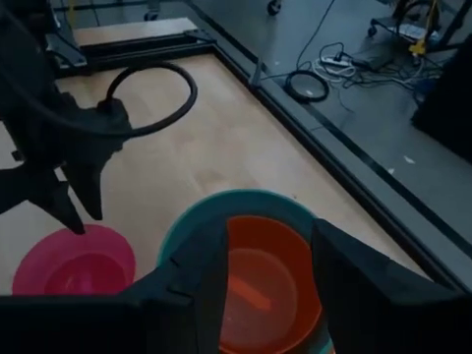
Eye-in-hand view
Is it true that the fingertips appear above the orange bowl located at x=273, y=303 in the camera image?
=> Yes.
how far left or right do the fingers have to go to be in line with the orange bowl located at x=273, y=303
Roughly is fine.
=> For the fingers to line up with the orange bowl located at x=273, y=303, the hand should shift 2 centimeters right.
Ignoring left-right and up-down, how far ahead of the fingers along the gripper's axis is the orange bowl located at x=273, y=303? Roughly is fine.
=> The fingertips would draw level with the orange bowl located at x=273, y=303 after a forward move of 13 centimeters.
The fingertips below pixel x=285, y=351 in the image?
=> No.
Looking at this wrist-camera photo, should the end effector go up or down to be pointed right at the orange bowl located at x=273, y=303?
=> In the camera picture, the vertical way to aim at the orange bowl located at x=273, y=303 is down.
